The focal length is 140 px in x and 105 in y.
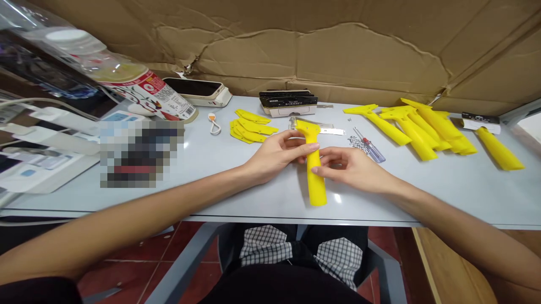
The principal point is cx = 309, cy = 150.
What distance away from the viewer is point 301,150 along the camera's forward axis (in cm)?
20.5

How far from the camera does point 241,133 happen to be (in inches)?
12.02

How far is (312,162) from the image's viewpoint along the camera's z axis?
8.91 inches

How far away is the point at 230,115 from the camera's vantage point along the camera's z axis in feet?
1.11

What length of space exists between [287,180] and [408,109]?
1.269ft

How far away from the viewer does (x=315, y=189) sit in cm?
21.9

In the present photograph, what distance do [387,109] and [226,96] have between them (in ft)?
1.37

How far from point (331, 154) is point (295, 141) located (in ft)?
0.26

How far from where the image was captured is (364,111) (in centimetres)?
36.6

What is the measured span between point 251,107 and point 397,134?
1.230ft

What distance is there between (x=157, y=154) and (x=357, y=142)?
43.2cm

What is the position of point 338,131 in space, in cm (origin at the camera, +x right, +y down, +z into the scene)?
(6.9, -6.0, 32.3)

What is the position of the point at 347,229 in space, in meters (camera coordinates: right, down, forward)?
(0.128, 0.352, 0.455)

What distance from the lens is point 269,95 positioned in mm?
289

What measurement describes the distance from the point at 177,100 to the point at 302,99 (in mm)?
257

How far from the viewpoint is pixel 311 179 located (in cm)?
22.2

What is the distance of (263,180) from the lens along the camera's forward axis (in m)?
0.22

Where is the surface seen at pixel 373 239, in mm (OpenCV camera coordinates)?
(442, 818, 942)
